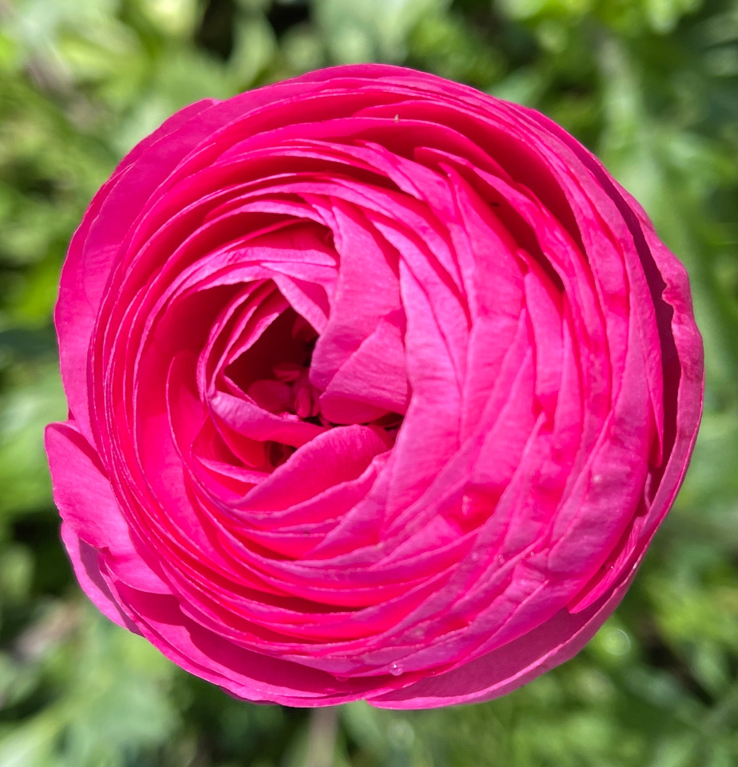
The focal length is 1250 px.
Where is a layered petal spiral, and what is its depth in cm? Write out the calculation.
Pixel: (369, 392)
Endpoints: (51, 470), (690, 304)
Span in pixels = sqrt((690 - 51)^2 + (470 - 304)^2) = 660 px
Physical span ≈ 7.7 cm
Depth = focal length * physical span / span in pixels = 1250 * 7.7 / 660 = 14.6 cm
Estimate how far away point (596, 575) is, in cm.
14.2
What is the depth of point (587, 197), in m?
0.138
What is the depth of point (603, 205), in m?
0.138
